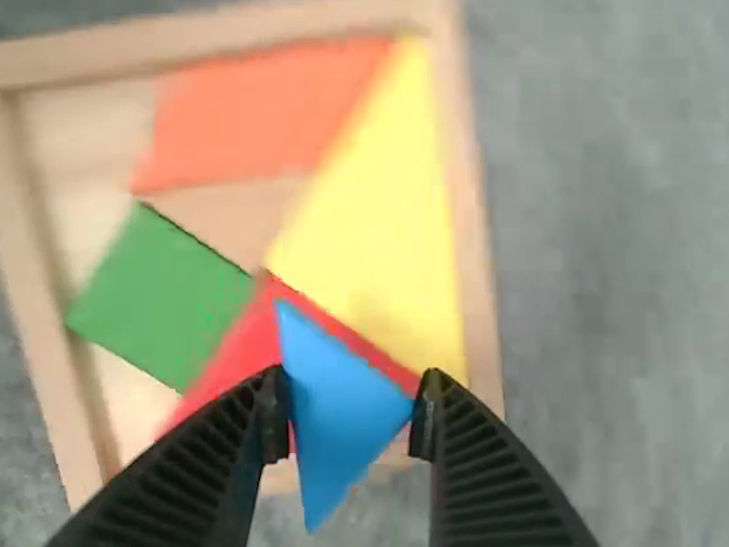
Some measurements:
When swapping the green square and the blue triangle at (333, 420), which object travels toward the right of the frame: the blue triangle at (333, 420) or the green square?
the green square
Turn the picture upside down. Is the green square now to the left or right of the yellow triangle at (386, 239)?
right
